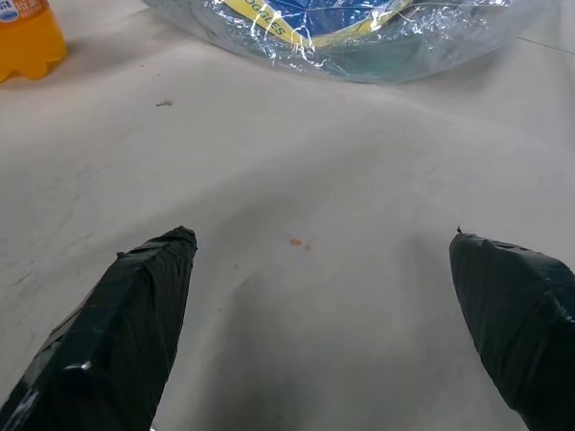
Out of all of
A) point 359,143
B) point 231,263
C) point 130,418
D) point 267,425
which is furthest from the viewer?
point 359,143

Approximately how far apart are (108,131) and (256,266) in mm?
106

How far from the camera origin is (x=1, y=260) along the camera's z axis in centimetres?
12.4

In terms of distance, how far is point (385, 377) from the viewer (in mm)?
96

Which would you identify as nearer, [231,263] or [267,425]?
[267,425]

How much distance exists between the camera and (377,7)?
196 millimetres

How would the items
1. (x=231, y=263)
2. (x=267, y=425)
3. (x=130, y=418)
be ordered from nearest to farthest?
(x=130, y=418)
(x=267, y=425)
(x=231, y=263)

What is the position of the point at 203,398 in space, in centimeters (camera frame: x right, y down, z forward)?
(-2.1, 4.6, 9.4)

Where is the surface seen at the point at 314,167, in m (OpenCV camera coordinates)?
(0.011, -0.020, 0.156)

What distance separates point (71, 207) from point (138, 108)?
0.225ft

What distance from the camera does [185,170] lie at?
15.5 centimetres

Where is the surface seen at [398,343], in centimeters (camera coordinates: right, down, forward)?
(3.0, 3.5, 10.2)

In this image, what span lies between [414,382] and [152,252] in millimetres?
71

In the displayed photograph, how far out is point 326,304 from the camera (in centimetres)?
11.2

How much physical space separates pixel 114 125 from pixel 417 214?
0.142 metres

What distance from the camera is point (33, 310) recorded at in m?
0.111

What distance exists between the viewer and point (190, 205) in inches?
5.55

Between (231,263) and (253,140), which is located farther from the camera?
(253,140)

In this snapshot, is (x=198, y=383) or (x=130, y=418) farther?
(x=198, y=383)

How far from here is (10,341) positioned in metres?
0.104

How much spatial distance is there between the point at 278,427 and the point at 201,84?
16.8 centimetres

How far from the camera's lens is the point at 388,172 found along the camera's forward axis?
0.152m

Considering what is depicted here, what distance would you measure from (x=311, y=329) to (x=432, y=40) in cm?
16.8
